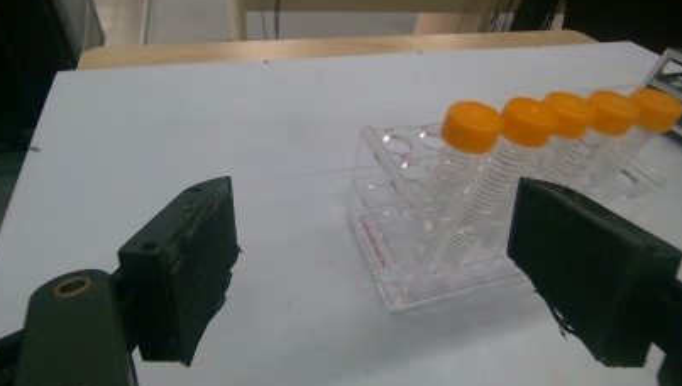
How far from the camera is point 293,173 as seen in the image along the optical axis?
0.929 feet

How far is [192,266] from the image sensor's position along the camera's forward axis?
70 millimetres

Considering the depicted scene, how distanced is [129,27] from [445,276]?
242.7 cm

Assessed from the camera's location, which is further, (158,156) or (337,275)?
(158,156)

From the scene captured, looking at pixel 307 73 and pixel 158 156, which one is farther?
pixel 307 73

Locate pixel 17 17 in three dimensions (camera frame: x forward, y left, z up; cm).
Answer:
(100.6, 90.4, 49.0)

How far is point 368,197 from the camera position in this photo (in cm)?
22.6

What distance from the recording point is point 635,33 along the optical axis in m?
1.17

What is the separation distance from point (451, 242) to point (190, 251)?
5.61 inches

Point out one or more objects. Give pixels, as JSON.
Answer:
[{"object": "clear rack", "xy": [417, 236]}]

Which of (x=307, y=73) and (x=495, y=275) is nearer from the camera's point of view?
(x=495, y=275)

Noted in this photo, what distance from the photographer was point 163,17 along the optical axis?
2.21 m

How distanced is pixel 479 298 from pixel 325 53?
38.0 centimetres

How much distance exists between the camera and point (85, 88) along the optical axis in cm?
33.2

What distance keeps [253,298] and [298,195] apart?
8.7 centimetres

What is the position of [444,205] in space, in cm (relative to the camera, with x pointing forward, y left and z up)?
(16.4, -4.6, -0.6)

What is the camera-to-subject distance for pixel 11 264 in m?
0.20

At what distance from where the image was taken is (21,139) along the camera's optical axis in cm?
108.8
